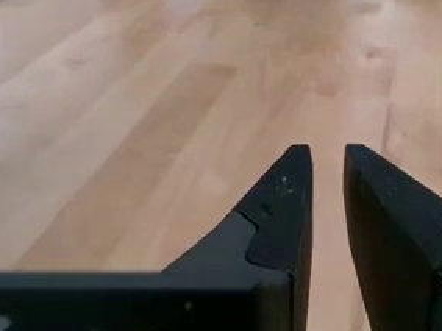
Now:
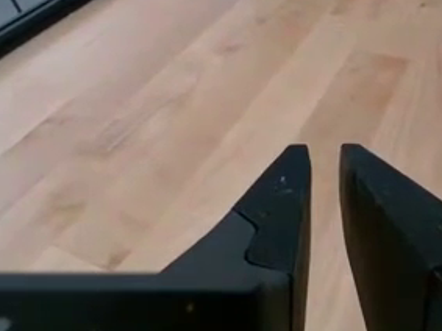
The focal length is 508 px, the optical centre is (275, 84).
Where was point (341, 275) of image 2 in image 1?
[154, 237]
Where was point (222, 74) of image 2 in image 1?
[67, 83]
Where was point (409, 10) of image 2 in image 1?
[244, 29]
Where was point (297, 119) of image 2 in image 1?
[131, 120]
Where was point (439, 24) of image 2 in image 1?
[267, 40]
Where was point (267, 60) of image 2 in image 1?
[112, 71]
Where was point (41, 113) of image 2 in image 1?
out of view
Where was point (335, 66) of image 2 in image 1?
[172, 75]
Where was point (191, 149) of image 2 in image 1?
[30, 146]
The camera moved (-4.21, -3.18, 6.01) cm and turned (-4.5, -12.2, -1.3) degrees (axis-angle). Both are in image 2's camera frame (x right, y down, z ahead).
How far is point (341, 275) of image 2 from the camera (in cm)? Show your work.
In image 1: (154, 237)
Lens distortion: small
With the camera's turn undone = (154, 237) rotated by (4.5, 12.2, 1.3) degrees = (263, 189)
Disparity in y = 189 - 275 = -86 px
Pixels from centre = 189 - 84 = 105 px
Depth = (focal length * move down - pixels from centre * move ahead) / disparity = (508 * (-3.18) - 105 * 6.01) / (-86) = (-1615.44 - 631.05) / (-86) = -2246.49 / (-86) = 26.1 cm
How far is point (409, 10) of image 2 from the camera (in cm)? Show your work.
In image 1: (244, 29)
Lens distortion: small
With the camera's turn undone = (244, 29) rotated by (4.5, 12.2, 1.3) degrees = (355, -12)
Disparity in x = 355 - 409 = -54 px
Pixels from centre = 355 - 275 = 80 px
Depth = (focal length * move right - pixels from centre * move ahead) / disparity = (508 * (-4.21) - 80 * 6.01) / (-54) = (-2138.68 - 480.8) / (-54) = -2619.48 / (-54) = 48.5 cm
